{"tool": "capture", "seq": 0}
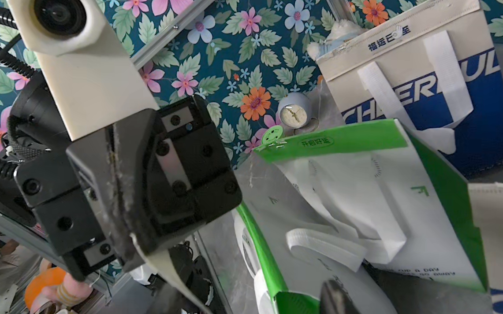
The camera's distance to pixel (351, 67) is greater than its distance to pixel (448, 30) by 5.7 cm.
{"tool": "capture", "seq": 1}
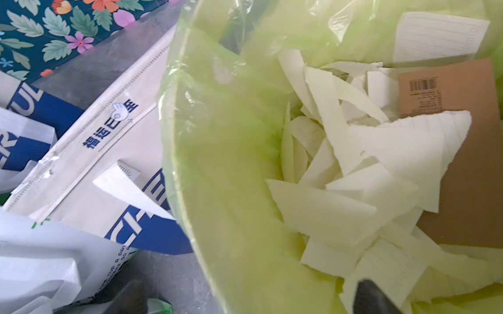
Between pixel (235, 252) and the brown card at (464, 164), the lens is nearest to pixel (235, 252).
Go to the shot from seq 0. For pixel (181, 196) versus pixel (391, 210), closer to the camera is pixel (181, 196).
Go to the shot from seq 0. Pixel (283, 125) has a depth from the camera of 82.8 cm.
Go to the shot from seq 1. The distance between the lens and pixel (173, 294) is 45.2 cm.
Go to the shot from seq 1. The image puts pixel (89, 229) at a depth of 27.4 cm.
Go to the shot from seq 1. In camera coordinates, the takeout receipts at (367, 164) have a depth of 26.5 cm.
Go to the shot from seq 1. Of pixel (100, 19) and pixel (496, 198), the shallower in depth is pixel (496, 198).
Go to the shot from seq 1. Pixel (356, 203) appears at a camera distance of 23.7 cm.
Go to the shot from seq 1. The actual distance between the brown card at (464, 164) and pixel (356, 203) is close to 9.7 cm.
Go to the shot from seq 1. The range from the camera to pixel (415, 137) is 26.0 cm.
